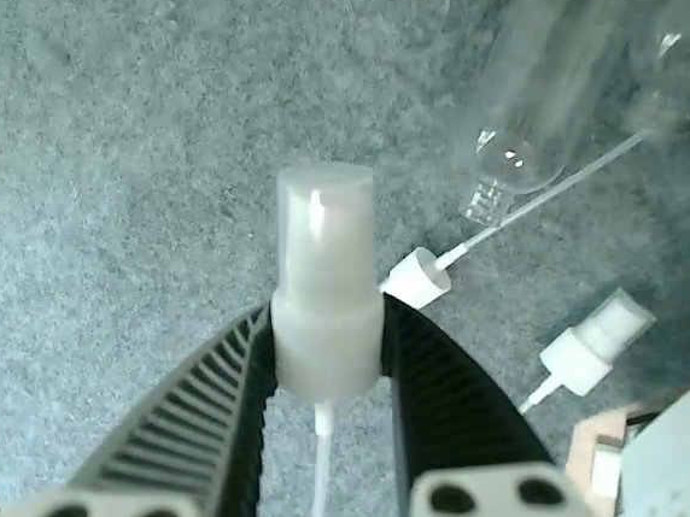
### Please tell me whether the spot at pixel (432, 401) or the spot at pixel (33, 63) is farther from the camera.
The spot at pixel (33, 63).

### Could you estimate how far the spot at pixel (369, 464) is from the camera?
11.3 in.

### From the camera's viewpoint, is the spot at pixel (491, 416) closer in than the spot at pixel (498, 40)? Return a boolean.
True

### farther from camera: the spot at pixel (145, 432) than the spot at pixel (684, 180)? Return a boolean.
False

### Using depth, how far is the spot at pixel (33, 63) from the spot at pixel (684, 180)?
15.7 in.

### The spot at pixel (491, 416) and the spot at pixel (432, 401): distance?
0.4 in.

